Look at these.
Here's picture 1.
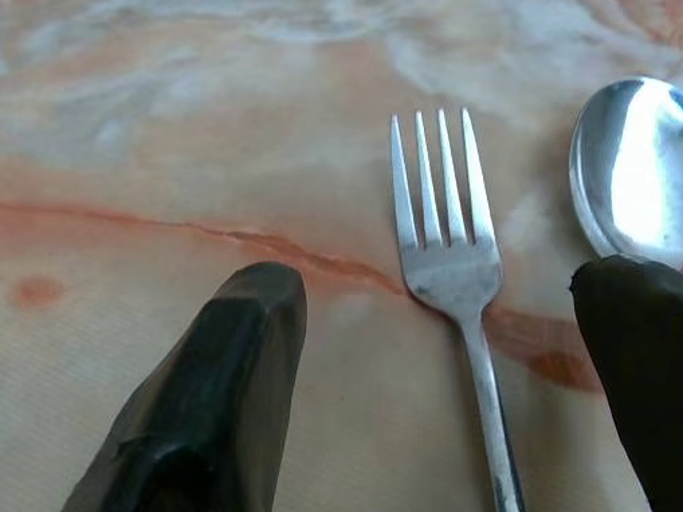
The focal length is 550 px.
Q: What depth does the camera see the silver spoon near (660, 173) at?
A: Its depth is about 116 mm.
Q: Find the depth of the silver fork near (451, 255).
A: Roughly 128 mm from the viewpoint.
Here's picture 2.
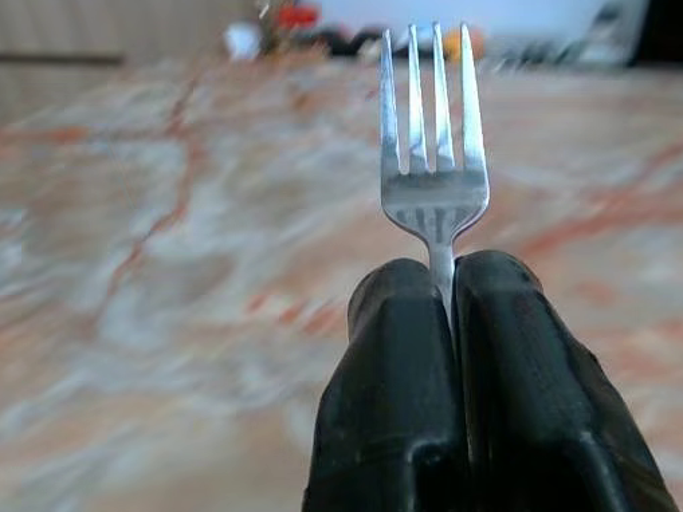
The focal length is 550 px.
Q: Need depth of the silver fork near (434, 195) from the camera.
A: 117 mm, roughly.
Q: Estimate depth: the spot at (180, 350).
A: Estimated at 284 mm.
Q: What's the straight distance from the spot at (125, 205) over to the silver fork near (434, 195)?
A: The distance is about 371 mm.
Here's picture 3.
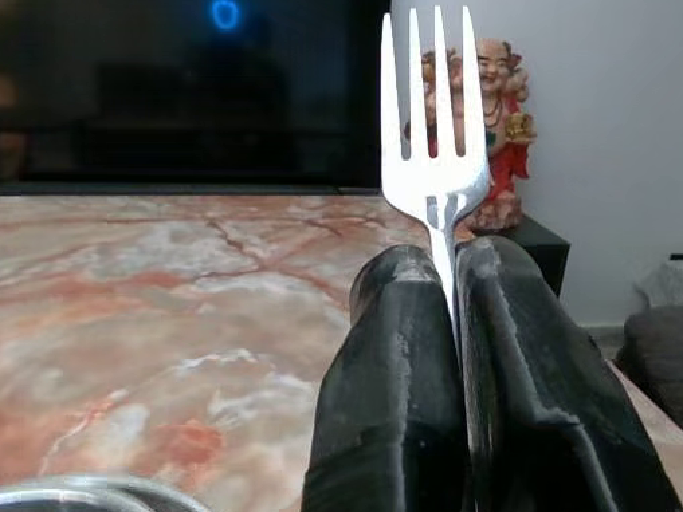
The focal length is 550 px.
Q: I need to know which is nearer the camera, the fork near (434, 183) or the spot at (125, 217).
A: The fork near (434, 183).
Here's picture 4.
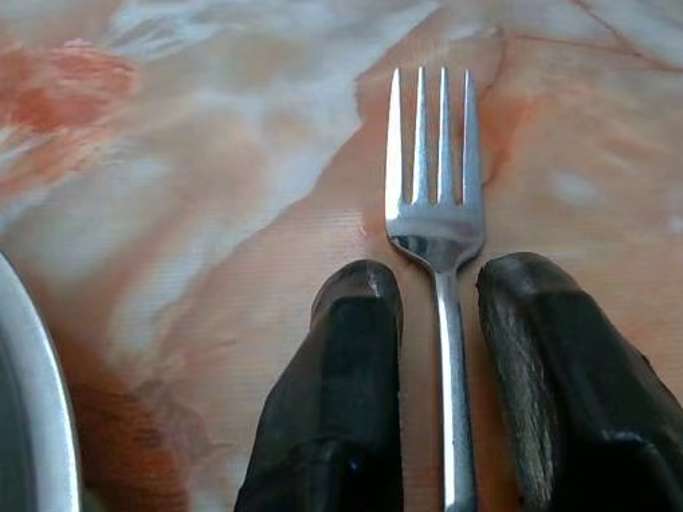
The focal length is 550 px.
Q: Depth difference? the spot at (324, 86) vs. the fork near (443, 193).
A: The spot at (324, 86) is farther by 31 mm.
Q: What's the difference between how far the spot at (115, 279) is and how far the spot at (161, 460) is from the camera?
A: About 24 mm.
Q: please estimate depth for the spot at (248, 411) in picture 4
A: Estimated at 102 mm.
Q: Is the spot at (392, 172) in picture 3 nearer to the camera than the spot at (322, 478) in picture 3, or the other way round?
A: The closer one is the spot at (322, 478) in picture 3.
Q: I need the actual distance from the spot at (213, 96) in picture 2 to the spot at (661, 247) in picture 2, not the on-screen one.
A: Straight line: 562 mm.
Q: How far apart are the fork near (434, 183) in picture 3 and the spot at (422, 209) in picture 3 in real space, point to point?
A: My estimate is 8 mm.
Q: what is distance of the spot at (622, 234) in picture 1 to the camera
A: About 114 mm from the camera.
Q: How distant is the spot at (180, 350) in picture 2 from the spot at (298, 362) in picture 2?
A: Approximately 64 mm.
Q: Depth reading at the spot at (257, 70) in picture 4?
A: Approximately 168 mm.
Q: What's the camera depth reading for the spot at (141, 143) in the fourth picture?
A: The depth is 149 mm.
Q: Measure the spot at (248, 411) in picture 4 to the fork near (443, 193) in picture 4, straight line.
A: About 69 mm.
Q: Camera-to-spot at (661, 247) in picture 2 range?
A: Roughly 348 mm from the viewpoint.
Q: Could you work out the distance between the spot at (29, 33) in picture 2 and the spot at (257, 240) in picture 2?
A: Around 862 mm, point to point.
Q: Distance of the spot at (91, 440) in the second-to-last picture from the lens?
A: Roughly 350 mm.
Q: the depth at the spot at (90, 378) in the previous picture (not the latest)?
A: That's 415 mm.
